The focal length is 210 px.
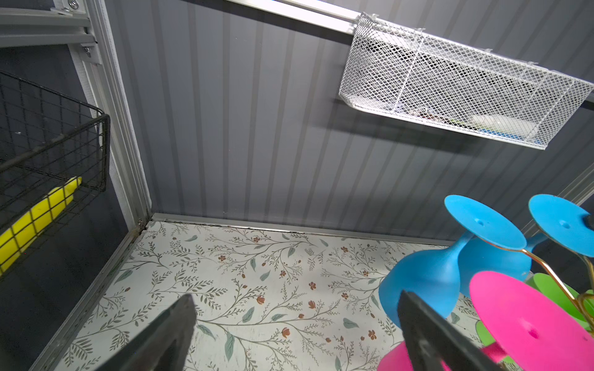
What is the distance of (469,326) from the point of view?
0.458 m

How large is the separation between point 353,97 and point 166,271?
0.470 meters

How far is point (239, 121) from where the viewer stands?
44.9 cm

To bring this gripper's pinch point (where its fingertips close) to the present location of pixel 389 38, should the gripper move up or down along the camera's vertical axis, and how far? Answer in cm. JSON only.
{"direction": "up", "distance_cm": 28.2}

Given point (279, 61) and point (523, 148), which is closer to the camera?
point (279, 61)

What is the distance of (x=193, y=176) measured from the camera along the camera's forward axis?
1.687ft

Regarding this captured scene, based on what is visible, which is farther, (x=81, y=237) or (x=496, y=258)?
(x=81, y=237)

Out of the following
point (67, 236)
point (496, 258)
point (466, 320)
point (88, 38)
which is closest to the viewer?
point (496, 258)

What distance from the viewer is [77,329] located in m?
0.325

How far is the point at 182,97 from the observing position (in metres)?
0.415

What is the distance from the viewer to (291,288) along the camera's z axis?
1.465 ft

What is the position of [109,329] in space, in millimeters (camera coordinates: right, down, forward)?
(-301, 217, 332)

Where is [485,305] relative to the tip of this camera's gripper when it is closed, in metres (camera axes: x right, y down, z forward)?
(0.128, 0.026, 0.045)

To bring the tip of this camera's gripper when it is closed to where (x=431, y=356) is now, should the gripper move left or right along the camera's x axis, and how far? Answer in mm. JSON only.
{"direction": "right", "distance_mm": 50}

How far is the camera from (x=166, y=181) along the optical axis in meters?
0.516

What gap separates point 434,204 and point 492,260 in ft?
1.134

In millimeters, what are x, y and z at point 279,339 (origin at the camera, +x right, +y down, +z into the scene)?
(-32, 257, 368)

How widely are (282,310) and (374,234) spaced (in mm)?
360

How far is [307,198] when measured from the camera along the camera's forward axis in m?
0.577

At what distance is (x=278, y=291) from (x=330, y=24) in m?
0.479

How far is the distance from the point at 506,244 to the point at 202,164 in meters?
0.531

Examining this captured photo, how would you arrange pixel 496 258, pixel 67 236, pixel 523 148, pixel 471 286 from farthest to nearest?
pixel 523 148 > pixel 67 236 > pixel 496 258 > pixel 471 286

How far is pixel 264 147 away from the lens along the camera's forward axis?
0.485m

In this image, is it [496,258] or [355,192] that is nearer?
[496,258]

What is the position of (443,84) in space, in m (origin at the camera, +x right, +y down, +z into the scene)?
(0.257, -0.166, 0.364)

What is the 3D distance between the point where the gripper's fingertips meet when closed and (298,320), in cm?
36.0

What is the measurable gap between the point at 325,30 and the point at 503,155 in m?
0.549
